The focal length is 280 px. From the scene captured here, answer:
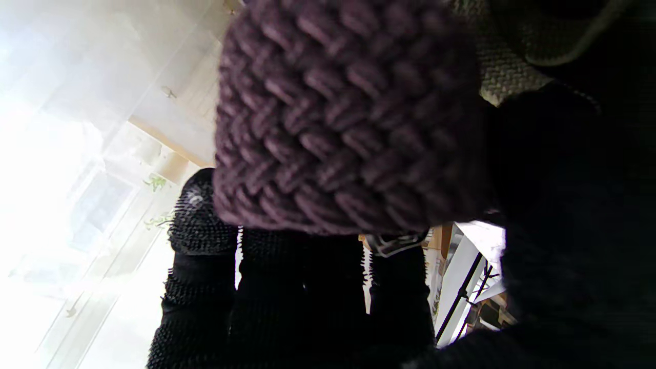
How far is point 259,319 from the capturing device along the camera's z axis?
0.282ft

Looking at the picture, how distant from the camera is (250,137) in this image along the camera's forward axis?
0.199 ft

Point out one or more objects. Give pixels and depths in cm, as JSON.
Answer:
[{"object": "dark purple braided belt", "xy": [339, 118], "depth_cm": 5.5}]

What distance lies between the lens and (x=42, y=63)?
0.293m

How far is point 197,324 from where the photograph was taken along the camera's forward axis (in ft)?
0.295

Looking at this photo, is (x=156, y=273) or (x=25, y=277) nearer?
(x=25, y=277)

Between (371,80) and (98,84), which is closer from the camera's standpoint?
(371,80)

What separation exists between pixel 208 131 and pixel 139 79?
0.347 feet

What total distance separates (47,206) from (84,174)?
0.158 feet

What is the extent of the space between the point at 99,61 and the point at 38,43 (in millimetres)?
53

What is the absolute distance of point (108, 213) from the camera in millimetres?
340

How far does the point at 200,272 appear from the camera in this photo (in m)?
0.095

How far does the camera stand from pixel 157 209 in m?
0.377

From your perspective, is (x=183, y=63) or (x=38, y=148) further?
(x=183, y=63)

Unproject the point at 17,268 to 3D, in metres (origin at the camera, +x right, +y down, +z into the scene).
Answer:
(-0.321, 0.085, 0.288)

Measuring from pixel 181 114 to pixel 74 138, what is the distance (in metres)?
0.123

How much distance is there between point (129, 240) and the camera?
1.174 feet

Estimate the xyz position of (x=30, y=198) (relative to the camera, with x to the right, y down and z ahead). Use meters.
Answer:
(-0.309, 0.011, 0.292)
